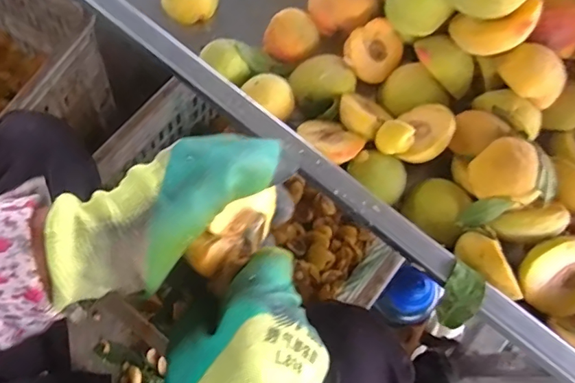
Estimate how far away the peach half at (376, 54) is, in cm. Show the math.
Edge pixels: (351, 69), (396, 32)
Physical size ~ 5.7 cm
Size in the image = sqrt((396 - 351)**2 + (69 - 32)**2) = 58 px
Focal length ~ 480 px
Depth = focal length * physical size / size in the image = 480 * 5.7 / 58 = 47.2 cm
